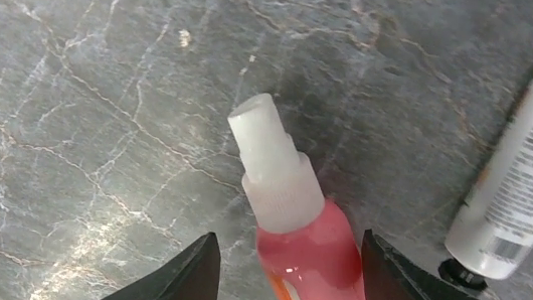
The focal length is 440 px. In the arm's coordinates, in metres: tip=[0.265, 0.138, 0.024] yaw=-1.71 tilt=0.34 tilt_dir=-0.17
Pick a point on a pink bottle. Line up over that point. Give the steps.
Pink bottle: at (310, 258)
Spot straight below the gripper: (289, 242)
Gap right in the image ≈ 0.006 m
Gap up in the image ≈ 0.007 m (measured parallel to the ground, though from here the point appears below the landing spot)
Image right, in the arm's axes = (cos(yaw), sin(yaw)) = (cos(-1.71), sin(-1.71)) = (-0.139, -0.990)
Image up, in the arm's axes = (-sin(yaw), cos(yaw)) = (0.990, -0.139)
Move = gap right * image right + gap up * image up = 0.006 * (-0.139, -0.990) + 0.007 * (0.990, -0.139) = (0.006, -0.007) m
Goal = tip + move = (0.265, 0.138) + (0.006, -0.007) = (0.271, 0.131) m
Distance to move = sqrt(0.006^2 + (-0.007)^2) = 0.009 m
Already lined up (within 0.02 m)? 0.009 < 0.02, so yes
